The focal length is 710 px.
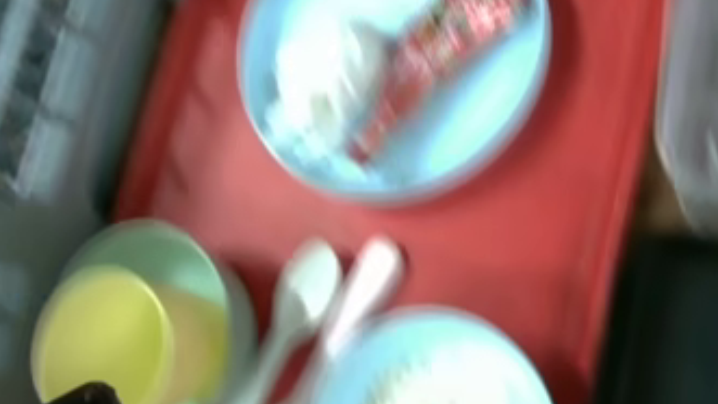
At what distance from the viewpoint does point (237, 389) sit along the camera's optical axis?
0.405 metres

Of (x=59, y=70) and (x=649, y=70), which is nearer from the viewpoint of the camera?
(x=649, y=70)

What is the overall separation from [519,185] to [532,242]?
31 mm

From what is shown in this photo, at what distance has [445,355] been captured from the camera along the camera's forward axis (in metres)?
0.350

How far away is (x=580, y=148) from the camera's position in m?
0.360

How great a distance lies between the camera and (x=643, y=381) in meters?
0.330

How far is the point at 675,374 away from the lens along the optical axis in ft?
1.063

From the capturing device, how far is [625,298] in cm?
33.7

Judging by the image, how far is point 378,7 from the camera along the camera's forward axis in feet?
1.378

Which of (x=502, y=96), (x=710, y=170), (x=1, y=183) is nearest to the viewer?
(x=710, y=170)

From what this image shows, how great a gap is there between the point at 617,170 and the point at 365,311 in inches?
6.05

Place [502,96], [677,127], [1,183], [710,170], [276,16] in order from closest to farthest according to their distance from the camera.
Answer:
[677,127] < [710,170] < [502,96] < [1,183] < [276,16]

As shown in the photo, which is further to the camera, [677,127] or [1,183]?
[1,183]

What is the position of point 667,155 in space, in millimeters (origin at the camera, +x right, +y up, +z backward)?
(115, 17, -248)

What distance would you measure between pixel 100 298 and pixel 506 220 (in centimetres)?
20.4

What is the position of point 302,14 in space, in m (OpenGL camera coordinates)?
(-0.033, 0.116, -0.438)

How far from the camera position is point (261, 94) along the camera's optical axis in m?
0.430

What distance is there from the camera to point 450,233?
0.383 m

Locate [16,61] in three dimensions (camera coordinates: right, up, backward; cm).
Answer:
(-18.1, 7.6, -40.0)

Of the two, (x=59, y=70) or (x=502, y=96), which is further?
(x=59, y=70)

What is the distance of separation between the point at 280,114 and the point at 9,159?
146mm

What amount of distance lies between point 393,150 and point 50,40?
203mm

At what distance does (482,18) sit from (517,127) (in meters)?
0.064
